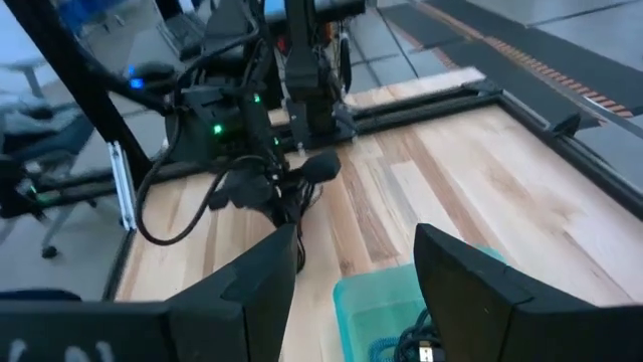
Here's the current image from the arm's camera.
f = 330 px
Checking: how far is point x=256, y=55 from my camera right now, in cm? 36 cm
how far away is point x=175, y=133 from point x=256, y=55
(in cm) 12 cm
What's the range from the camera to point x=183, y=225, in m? 0.55 m
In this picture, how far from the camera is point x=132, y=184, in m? 0.58 m
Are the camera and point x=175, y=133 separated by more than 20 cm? yes
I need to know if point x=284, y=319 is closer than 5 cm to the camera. no
